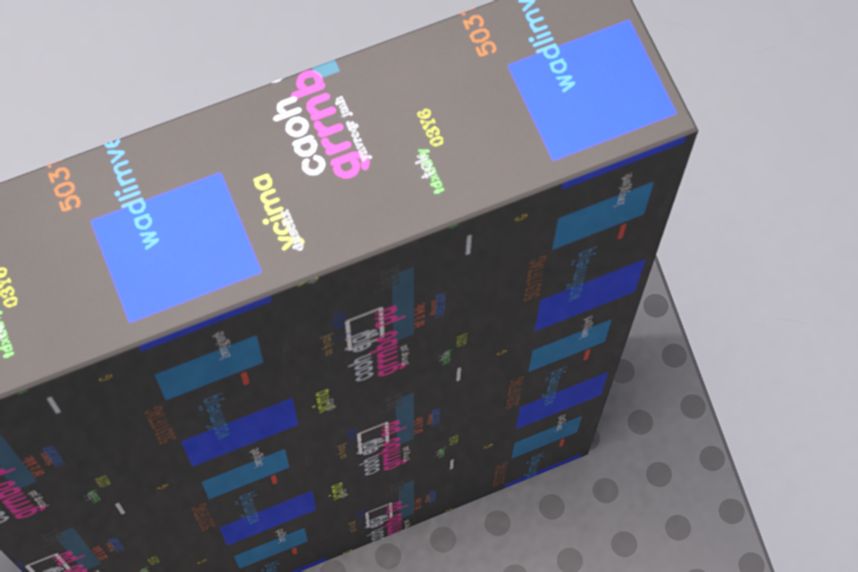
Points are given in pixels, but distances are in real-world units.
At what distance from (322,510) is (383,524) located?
6.0 centimetres

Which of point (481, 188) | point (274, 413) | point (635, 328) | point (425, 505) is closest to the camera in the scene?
point (481, 188)

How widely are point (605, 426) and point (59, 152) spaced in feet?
2.998

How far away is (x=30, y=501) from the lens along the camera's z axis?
48.6 centimetres

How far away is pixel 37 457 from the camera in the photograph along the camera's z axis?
1.495 feet

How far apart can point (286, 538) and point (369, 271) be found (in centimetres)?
22.7

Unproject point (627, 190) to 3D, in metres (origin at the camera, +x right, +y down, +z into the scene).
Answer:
(0.048, -0.023, 0.452)

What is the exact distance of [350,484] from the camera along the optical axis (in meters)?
0.605

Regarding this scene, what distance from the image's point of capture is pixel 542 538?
0.699 m

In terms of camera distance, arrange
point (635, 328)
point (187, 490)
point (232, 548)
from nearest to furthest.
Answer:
point (187, 490) < point (232, 548) < point (635, 328)

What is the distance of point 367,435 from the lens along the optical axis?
22.01 inches

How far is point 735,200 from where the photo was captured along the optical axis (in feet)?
4.999

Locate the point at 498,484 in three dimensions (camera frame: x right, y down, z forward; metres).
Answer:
(0.026, 0.074, 0.694)

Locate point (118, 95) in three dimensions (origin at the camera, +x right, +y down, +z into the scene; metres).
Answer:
(-0.257, -0.158, 1.551)

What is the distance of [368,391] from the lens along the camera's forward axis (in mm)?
517

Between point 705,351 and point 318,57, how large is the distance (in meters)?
0.403

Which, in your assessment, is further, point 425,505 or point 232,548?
point 425,505

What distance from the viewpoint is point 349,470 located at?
0.588 m

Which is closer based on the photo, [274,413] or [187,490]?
[274,413]

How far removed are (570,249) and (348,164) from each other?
74mm

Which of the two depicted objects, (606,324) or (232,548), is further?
(232,548)

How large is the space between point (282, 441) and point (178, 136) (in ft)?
0.414

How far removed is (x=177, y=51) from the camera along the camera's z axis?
1566mm
